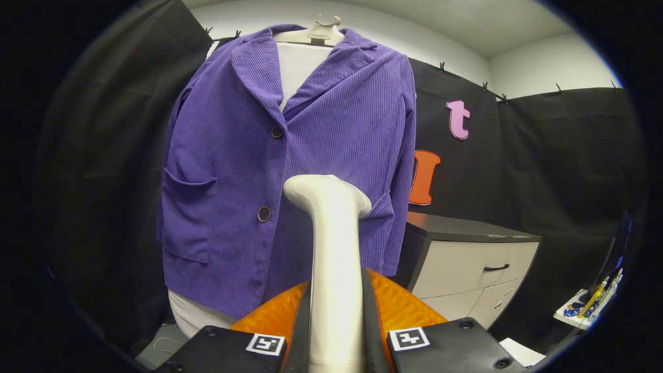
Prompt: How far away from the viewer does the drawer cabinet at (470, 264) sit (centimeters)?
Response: Roughly 40.3 cm.

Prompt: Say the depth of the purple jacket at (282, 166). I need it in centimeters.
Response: Roughly 28.0 cm.

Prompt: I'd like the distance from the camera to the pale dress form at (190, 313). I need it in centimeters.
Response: Roughly 30.1 cm.

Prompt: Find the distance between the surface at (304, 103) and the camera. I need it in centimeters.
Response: Roughly 30.4 cm.

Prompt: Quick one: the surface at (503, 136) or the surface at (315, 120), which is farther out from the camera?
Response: The surface at (503, 136).

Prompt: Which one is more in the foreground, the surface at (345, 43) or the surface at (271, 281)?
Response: The surface at (271, 281).

